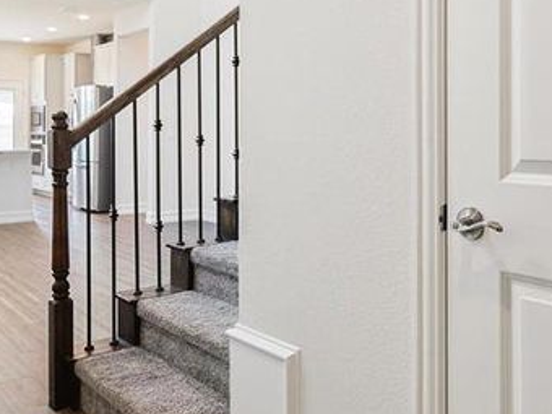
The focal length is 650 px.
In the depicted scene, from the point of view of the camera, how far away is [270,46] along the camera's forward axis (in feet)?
5.73

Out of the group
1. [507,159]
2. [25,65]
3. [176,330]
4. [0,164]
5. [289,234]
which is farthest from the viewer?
[25,65]

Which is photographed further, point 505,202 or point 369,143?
point 369,143

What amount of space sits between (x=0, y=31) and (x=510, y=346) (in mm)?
9886

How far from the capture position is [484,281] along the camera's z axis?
1.27m

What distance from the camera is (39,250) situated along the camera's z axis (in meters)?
5.93

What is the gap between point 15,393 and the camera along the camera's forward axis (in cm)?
278

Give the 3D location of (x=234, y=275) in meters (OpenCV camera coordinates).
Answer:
(-0.15, 0.25, 2.58)

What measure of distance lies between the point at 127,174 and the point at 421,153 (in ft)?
23.8

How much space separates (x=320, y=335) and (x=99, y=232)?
17.6 ft

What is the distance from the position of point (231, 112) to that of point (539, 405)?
582 cm

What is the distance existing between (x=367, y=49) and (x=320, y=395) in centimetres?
86

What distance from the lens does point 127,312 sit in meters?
2.78

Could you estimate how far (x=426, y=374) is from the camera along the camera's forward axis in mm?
1384

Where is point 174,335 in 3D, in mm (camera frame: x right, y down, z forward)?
(-363, 457, 2478)

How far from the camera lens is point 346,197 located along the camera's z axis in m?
1.56

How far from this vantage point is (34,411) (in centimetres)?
261

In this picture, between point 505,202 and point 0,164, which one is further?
point 0,164

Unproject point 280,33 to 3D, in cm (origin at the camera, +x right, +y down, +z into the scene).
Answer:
(1, -47, 171)

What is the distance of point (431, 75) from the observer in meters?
1.30

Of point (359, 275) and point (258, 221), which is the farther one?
point (258, 221)

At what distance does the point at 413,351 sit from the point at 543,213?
0.43m

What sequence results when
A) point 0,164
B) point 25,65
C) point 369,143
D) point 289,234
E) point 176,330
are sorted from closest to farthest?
point 369,143 < point 289,234 < point 176,330 < point 0,164 < point 25,65
